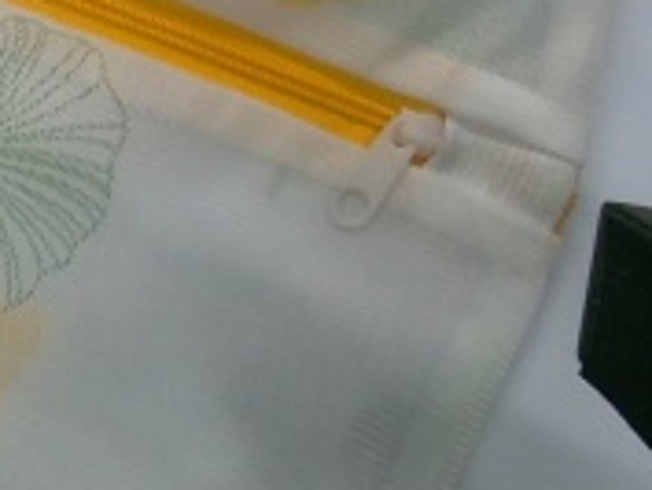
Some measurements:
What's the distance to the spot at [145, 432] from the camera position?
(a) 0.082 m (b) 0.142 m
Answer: (b) 0.142 m
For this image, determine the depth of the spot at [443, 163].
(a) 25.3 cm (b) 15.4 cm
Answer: (b) 15.4 cm
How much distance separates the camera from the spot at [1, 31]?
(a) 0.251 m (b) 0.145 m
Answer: (b) 0.145 m
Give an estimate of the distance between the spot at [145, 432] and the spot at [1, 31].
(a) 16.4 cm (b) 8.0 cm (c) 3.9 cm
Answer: (b) 8.0 cm
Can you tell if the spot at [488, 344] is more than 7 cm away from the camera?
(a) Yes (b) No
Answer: (a) Yes
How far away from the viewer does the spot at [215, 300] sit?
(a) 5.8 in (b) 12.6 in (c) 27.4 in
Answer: (a) 5.8 in
